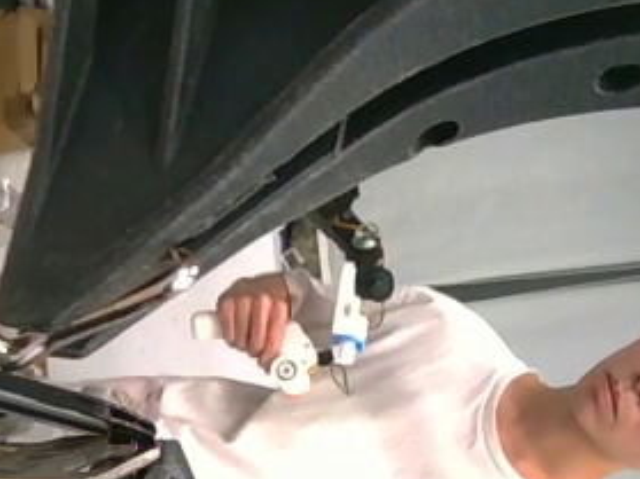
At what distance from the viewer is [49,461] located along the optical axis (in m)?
0.113

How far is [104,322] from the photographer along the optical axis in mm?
141

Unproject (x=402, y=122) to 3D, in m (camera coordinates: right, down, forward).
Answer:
(0.014, -0.020, 0.158)

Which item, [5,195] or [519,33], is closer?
[519,33]

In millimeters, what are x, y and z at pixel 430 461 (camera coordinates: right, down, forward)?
(128, 262, 1059)

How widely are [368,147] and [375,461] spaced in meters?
0.945

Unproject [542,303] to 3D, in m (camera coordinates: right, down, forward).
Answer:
(0.686, 0.206, 2.907)

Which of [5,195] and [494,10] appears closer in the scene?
[494,10]

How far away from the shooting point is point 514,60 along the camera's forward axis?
0.156 m

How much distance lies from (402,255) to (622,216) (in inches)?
27.19

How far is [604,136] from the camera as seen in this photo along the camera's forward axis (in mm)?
3020

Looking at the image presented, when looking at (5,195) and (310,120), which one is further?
(5,195)

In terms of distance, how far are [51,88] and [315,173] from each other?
1.83 inches

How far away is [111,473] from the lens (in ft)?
0.383

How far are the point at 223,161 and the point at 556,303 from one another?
2872 mm

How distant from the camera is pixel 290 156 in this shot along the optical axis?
0.474 feet

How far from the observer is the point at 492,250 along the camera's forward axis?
296.3cm

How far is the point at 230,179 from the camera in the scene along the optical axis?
14.0cm

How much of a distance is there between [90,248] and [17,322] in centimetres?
1.6

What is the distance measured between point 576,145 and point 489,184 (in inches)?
11.75

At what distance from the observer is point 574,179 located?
2.996 m
